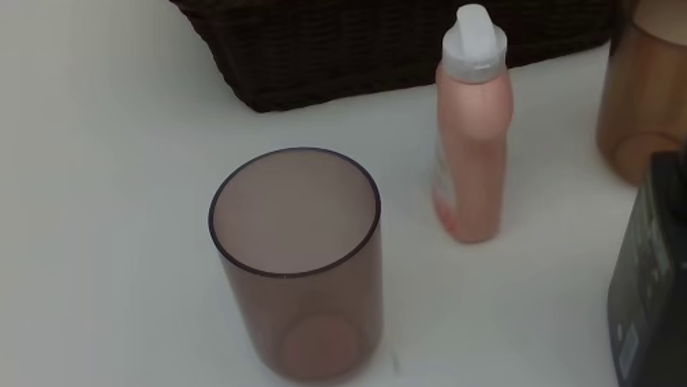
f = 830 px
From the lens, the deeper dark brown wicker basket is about 0.48 m away.
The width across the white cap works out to 0.03 m.
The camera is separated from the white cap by 0.36 m.
